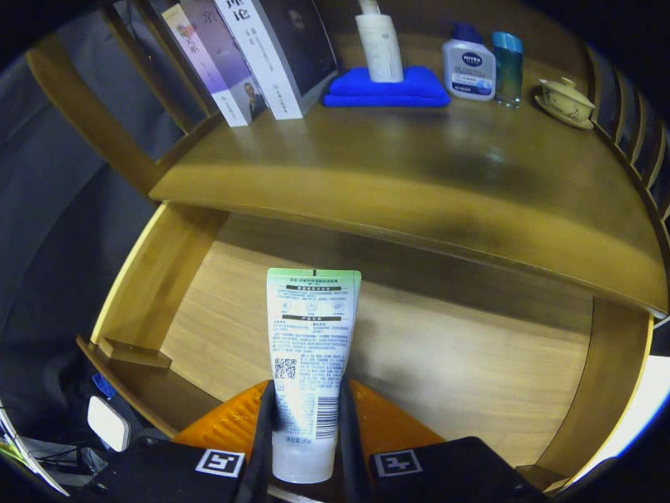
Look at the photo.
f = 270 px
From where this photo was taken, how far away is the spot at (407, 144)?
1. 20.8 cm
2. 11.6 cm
1. 20.8 cm
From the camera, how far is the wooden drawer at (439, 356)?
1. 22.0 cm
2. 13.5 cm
1. 22.0 cm
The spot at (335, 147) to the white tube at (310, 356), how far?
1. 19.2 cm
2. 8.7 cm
1. 19.2 cm
